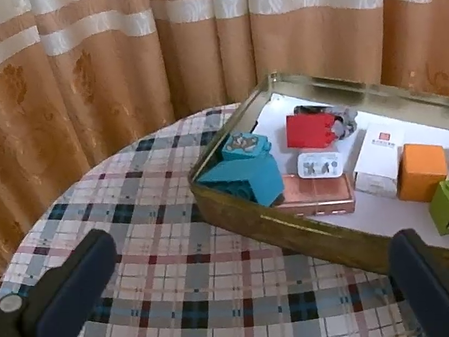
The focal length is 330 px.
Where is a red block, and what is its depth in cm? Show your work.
Position in the image: (307, 130)
Edges: (286, 130), (332, 130)
Apparent span = 332 - 286 = 46 px
Physical span ≈ 4.5 cm
Depth = focal length × physical span / apparent span = 330 × 4.5 / 46 = 32.3 cm
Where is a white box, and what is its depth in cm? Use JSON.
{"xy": [375, 169], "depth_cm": 28.5}
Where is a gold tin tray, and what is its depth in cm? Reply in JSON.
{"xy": [342, 245], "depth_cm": 23.3}
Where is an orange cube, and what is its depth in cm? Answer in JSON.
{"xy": [423, 162], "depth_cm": 26.6}
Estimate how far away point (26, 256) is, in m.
0.266
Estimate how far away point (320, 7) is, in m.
0.424
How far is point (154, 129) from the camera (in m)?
0.542
